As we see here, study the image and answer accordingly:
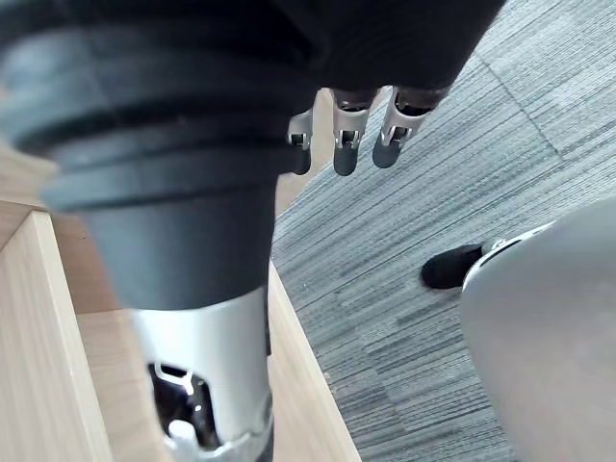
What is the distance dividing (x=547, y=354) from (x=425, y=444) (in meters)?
0.53

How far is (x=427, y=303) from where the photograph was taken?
55.4 cm

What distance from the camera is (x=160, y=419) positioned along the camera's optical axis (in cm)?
6.6

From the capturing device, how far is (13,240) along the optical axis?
0.35 meters

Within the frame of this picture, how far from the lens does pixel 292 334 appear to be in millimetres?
640

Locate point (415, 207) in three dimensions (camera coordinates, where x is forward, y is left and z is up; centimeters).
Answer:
(57.5, -23.1, 6.9)

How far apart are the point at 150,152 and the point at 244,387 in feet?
0.17

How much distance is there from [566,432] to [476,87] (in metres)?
0.59

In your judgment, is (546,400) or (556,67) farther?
(556,67)

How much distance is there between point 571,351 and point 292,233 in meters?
0.60

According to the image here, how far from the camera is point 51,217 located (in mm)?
347

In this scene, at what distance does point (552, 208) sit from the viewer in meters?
0.47

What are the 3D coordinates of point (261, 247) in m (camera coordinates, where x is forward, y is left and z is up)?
(0.063, 0.008, -0.001)

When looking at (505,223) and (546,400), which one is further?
(505,223)

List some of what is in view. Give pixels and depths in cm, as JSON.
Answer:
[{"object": "light wooden panel", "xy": [39, 336], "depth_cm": 32.0}, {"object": "grey striped carpet", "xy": [461, 164], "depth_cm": 54.0}]

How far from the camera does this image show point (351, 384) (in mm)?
610

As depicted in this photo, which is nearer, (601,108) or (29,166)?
(29,166)

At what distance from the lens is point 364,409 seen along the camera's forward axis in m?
0.59
